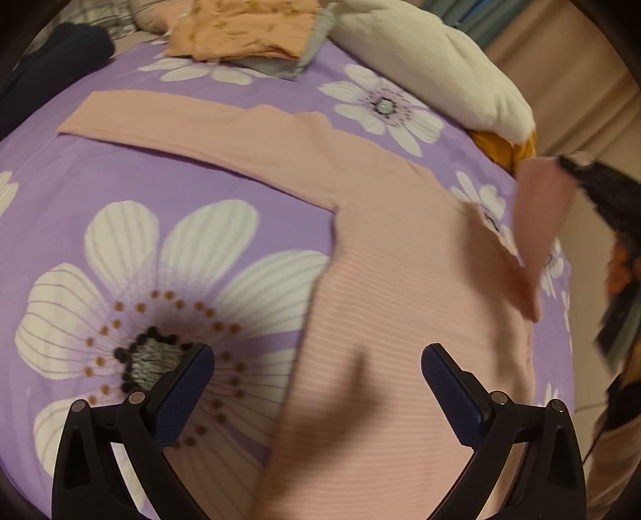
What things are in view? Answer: A pink long-sleeved garment, a purple flowered bedspread, folded clothes, a rolled cream cloth, a beige curtain and black grippers.
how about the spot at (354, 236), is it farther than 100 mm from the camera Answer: Yes.
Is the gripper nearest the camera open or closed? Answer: It's open
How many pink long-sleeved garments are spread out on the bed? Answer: Just one
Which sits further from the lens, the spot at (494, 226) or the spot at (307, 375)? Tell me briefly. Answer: I'd go with the spot at (494, 226).
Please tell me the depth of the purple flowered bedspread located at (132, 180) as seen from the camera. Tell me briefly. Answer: 150 mm from the camera.
